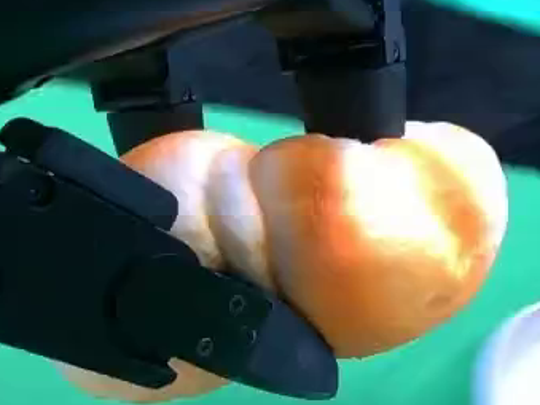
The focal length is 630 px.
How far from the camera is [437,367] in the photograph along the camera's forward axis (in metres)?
0.263

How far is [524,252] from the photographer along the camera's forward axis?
0.366 metres

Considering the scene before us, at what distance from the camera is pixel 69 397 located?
0.232 meters

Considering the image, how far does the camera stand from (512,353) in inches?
9.89

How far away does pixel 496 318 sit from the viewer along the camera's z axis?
30.0 centimetres

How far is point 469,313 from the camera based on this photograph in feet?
0.993

